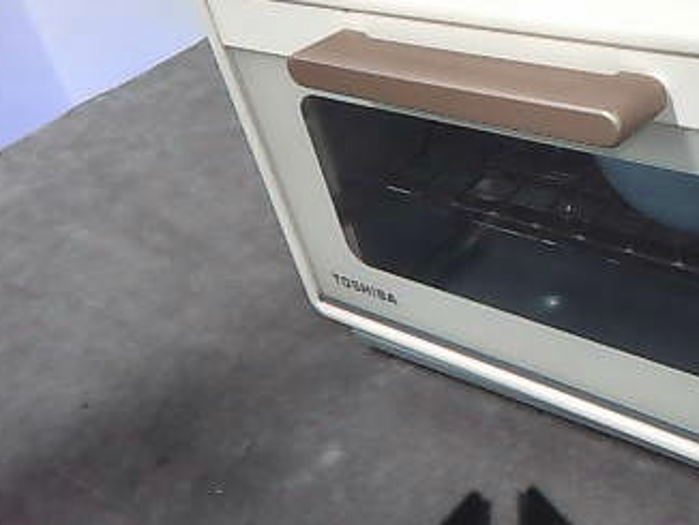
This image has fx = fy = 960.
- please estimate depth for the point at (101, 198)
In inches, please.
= 28.7
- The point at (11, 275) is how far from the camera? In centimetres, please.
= 66.9
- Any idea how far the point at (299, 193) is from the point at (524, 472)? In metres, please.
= 0.158
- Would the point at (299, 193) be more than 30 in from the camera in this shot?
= No.
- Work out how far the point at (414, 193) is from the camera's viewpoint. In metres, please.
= 0.430
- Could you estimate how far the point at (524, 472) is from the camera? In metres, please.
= 0.411
